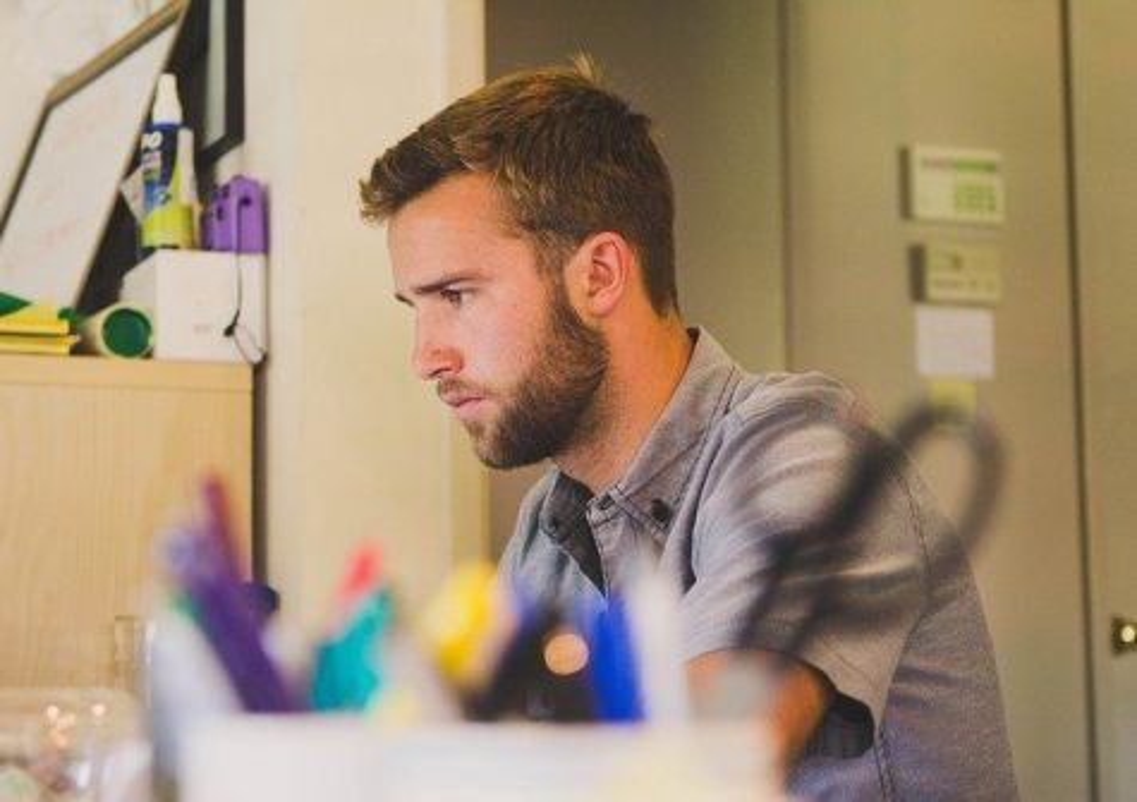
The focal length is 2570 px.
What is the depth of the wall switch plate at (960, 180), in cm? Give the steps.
Edge pixels: (904, 183), (1004, 183)
Actual size across the line of sight ≈ 9.7 cm
Apparent size = 1004 - 904 = 100 px
Distance = focal length * actual size / apparent size = 2570 * 9.7 / 100 = 249.3 cm
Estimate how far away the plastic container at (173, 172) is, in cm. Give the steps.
Edge pixels: (169, 73), (169, 248)
Actual size across the line of sight ≈ 13.7 cm
Apparent size = 248 - 73 = 175 px
Distance = focal length * actual size / apparent size = 2570 * 13.7 / 175 = 201.2 cm
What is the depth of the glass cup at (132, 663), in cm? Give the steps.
Edge pixels: (139, 615), (135, 697)
Actual size across the line of sight ≈ 5.6 cm
Apparent size = sqrt((139 - 135)^2 + (697 - 615)^2) = 82 px
Distance = focal length * actual size / apparent size = 2570 * 5.6 / 82 = 175.5 cm
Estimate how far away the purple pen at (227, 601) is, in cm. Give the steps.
Edge pixels: (206, 478), (291, 713)
Actual size across the line of sight ≈ 5.8 cm
Apparent size = sqrt((291 - 206)^2 + (713 - 478)^2) = 250 px
Distance = focal length * actual size / apparent size = 2570 * 5.8 / 250 = 59.6 cm
